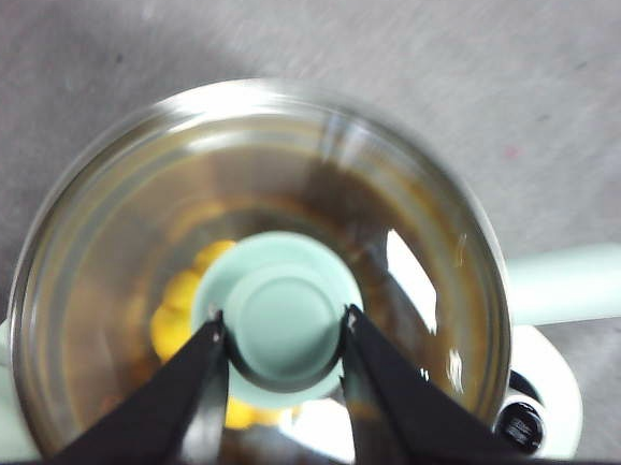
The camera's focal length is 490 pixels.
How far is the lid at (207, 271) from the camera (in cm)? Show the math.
Physical span ≈ 15.5 cm
Endpoints: (16, 271), (501, 271)
Span in pixels = 501 - 16 = 485 px
Distance = focal length * physical span / span in pixels = 490 * 15.5 / 485 = 15.7 cm
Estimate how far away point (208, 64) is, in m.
0.330
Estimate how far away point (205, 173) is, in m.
0.168
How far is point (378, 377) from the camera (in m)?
0.086
